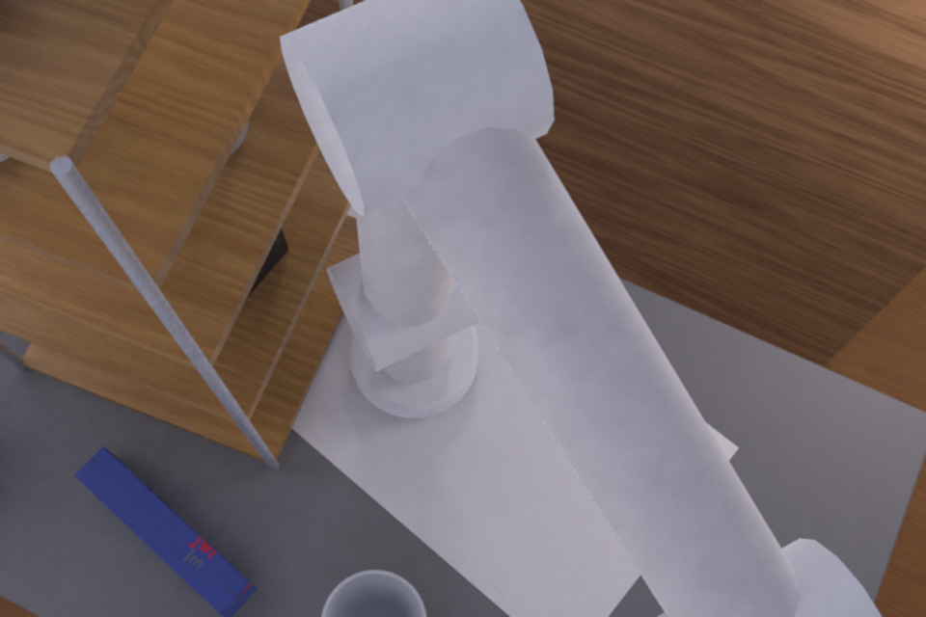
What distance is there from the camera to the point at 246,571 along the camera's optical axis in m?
1.034

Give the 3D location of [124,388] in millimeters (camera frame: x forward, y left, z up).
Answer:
(1080, 326, -77)

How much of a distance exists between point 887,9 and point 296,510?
0.752m

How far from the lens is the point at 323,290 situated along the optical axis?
1116 millimetres

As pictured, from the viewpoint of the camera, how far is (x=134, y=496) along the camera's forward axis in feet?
3.321

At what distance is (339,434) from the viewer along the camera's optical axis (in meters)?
1.079

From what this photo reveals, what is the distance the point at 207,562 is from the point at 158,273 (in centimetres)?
43.5

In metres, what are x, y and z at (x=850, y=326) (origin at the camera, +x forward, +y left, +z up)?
(1.719, -0.594, -0.027)

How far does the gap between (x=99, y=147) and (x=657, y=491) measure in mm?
378

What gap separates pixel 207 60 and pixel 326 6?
3.092ft

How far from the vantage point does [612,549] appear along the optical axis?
1042mm

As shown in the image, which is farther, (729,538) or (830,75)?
(830,75)

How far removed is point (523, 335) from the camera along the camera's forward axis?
55.3 centimetres

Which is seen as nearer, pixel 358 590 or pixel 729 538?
pixel 729 538

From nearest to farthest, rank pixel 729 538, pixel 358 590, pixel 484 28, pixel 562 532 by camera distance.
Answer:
pixel 484 28 < pixel 729 538 < pixel 358 590 < pixel 562 532

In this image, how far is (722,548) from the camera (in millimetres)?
576

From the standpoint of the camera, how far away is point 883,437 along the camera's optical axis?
1081 millimetres

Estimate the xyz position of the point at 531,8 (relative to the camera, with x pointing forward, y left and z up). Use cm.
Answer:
(136.8, -8.3, 36.7)

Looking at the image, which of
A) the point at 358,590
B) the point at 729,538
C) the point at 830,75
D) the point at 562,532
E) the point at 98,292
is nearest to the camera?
the point at 729,538

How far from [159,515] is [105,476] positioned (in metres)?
0.063

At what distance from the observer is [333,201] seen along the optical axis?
0.984m

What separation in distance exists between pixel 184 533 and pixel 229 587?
6.4 centimetres

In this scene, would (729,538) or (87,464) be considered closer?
(729,538)
